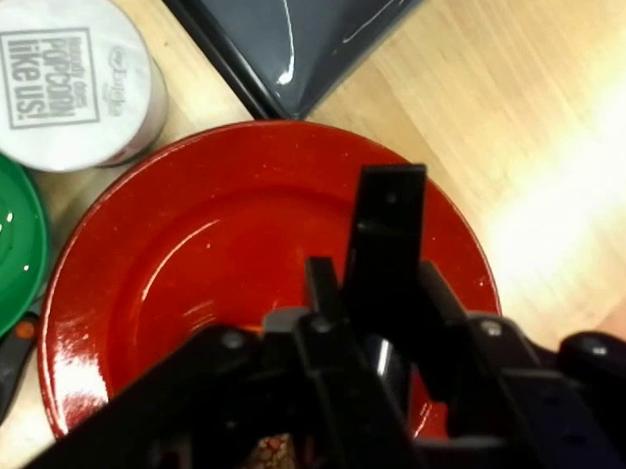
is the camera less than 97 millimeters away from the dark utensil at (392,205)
Nope
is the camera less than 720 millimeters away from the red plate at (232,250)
Yep
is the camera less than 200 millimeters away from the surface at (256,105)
Nope
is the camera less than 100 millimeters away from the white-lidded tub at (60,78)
Nope
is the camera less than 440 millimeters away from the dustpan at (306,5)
Yep
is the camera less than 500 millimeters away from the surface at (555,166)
Yep
